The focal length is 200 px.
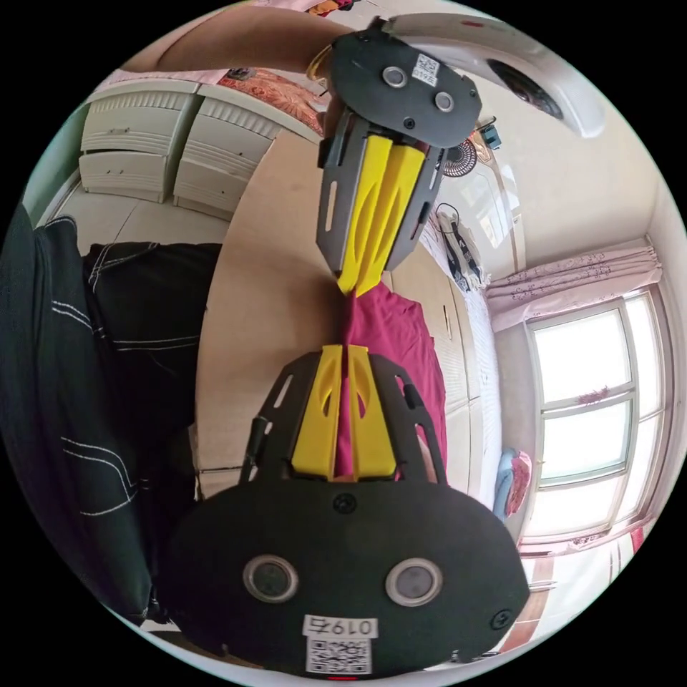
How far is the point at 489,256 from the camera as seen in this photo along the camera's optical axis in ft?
6.767

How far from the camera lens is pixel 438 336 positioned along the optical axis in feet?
2.165

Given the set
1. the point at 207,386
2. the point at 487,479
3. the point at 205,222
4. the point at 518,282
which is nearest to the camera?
the point at 207,386

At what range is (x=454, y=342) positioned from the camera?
81.5 centimetres

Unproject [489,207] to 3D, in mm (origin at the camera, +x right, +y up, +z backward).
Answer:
(1367, 1309, -1310)

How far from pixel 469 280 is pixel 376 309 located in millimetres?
1374

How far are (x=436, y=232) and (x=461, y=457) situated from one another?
1.335m

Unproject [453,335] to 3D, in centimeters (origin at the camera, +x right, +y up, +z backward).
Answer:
(49.6, 5.3, -82.8)

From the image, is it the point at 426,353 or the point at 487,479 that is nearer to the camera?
the point at 426,353

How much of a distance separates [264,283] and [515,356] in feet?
11.736

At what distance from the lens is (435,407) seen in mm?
477

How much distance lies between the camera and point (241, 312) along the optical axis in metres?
0.209

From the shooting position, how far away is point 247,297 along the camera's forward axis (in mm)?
217

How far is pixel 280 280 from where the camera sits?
0.826ft

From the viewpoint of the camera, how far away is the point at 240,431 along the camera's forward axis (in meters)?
0.183

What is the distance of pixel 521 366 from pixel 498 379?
51.5cm

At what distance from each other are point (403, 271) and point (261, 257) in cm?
43.6

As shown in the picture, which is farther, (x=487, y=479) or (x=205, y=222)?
(x=487, y=479)

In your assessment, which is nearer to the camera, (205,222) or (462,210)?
(205,222)

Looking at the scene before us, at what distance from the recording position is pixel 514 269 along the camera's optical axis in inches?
90.63

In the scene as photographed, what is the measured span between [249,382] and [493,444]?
7.855 feet

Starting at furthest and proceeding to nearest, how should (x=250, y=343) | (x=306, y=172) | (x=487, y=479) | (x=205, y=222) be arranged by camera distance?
1. (x=487, y=479)
2. (x=205, y=222)
3. (x=306, y=172)
4. (x=250, y=343)

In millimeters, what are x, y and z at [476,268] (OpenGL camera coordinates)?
(934, 554, -1170)
